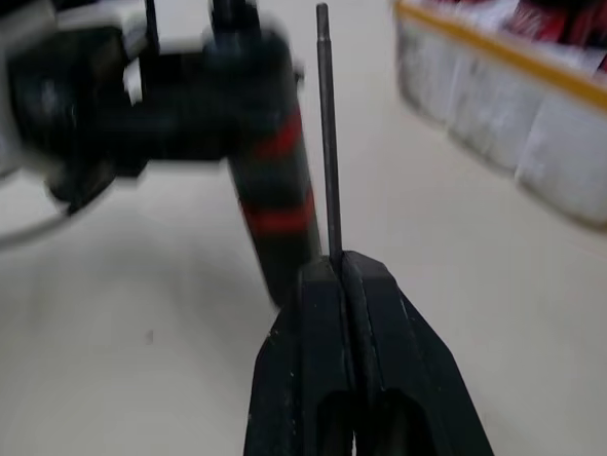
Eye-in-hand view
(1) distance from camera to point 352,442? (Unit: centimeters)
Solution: 6.2 centimeters.
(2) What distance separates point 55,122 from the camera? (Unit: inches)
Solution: 5.5 inches.
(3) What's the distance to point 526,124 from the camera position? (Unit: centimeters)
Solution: 29.7 centimeters.
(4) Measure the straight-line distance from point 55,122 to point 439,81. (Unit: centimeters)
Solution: 32.0 centimeters.
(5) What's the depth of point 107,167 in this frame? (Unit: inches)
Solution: 6.2 inches.
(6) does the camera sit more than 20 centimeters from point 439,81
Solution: Yes.
